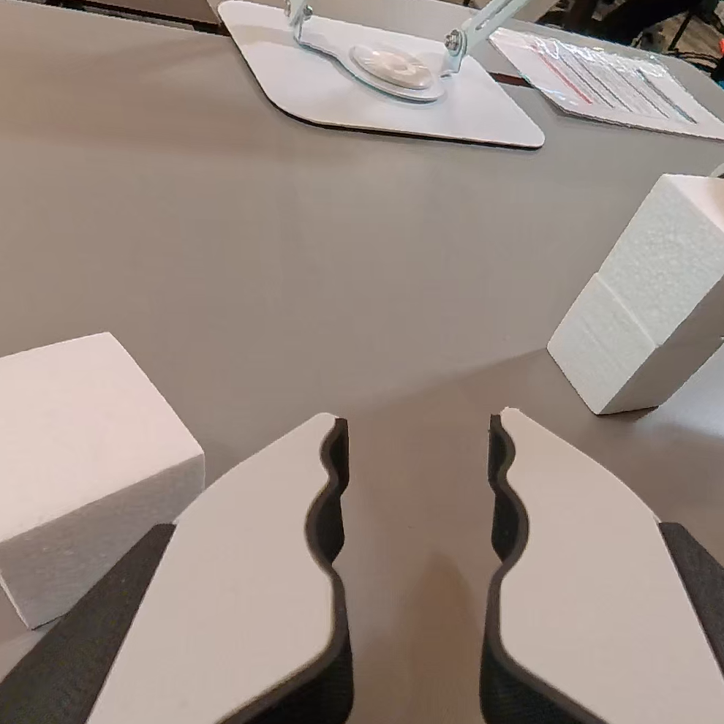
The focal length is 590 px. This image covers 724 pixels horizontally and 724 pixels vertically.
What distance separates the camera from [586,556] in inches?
3.13

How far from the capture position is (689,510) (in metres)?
0.24

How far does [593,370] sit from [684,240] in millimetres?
70

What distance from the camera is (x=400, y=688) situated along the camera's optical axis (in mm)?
164

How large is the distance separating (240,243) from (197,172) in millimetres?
58

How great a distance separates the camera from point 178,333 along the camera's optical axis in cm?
24.8

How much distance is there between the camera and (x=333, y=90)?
444 mm

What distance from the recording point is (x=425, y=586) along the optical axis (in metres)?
0.19

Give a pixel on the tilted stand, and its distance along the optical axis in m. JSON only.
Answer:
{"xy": [385, 74], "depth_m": 0.467}

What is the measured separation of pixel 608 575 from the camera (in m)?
0.08

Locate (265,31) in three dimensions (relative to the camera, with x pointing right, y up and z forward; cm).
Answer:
(-6.4, 22.8, 47.6)

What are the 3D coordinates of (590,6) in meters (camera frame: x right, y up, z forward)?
(0.902, 1.338, 2.451)

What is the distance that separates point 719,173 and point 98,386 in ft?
0.86

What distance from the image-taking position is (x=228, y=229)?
30.6cm
